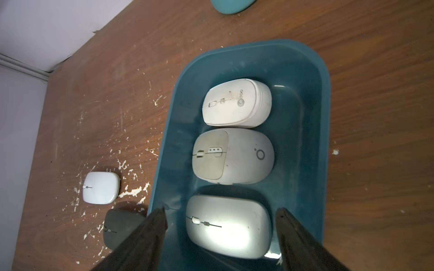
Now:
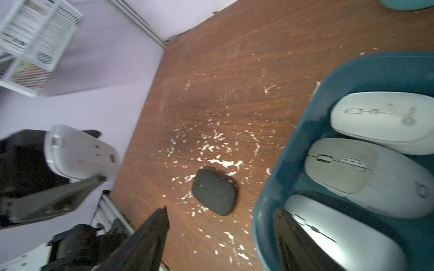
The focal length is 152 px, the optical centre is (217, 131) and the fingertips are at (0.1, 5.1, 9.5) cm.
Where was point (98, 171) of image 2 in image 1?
out of view
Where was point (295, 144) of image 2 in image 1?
[170, 150]
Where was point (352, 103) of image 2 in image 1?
[211, 97]
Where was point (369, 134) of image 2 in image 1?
[224, 120]
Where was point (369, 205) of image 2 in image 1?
[232, 182]
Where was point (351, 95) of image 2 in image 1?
[210, 90]
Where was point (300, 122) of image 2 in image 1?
[165, 128]
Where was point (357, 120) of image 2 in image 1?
[216, 111]
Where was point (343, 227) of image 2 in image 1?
[224, 209]
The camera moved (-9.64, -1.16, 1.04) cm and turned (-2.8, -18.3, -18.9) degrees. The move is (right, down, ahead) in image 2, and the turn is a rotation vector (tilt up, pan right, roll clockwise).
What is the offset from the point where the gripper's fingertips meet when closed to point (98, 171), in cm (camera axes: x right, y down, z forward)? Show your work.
Same point in image 1: out of view, so can't triangulate
Estimated depth ~ 18.4 cm
Right of the camera ~ -14.5 cm
Down from the camera ~ 4.5 cm
From the fingertips = (right, down, depth) - fingertips = (-14.5, 4.5, 18.4) - (0.1, 5.1, 9.5) = (-14.6, -0.6, 8.9) cm
Between the fingers? no
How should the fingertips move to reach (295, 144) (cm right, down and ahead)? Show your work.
Same point in image 1: (170, 150)
Lens distortion: small
Without the rotation = (170, 150) rotated by (2.8, 18.3, 18.9) degrees = (217, 134)
Shift in x = 217 - 295 = -78 px
Pixels from centre = 217 - 217 = 0 px
Depth = (focal length * move right - pixels from centre * move ahead) / shift = (152 * (-9.64) - 0 * 1.04) / (-78) = (-1465.28 - 0) / (-78) = -1465.28 / (-78) = 18.8 cm
Right of the camera = (x - centre x) * depth / focal length = (295 - 217) * 18.8 / 152 = 9.6 cm
Down from the camera = (y - centre y) * depth / focal length = (144 - 131) * 18.8 / 152 = 1.6 cm
From the fingertips = (right, down, depth) - fingertips = (9.6, 1.6, 18.8) - (0.1, 5.1, 9.5) = (9.5, -3.5, 9.3) cm
Between the fingers? no
